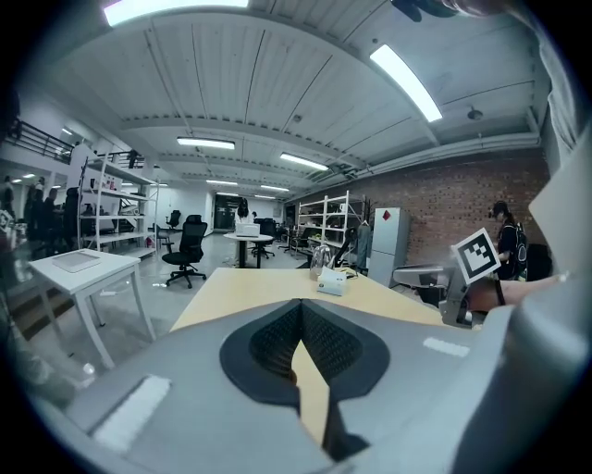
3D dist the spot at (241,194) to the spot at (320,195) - 3.21 metres
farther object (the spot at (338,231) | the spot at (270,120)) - The spot at (338,231)
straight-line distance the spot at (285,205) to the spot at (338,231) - 2.73 metres
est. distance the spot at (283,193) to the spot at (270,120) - 3.75 metres
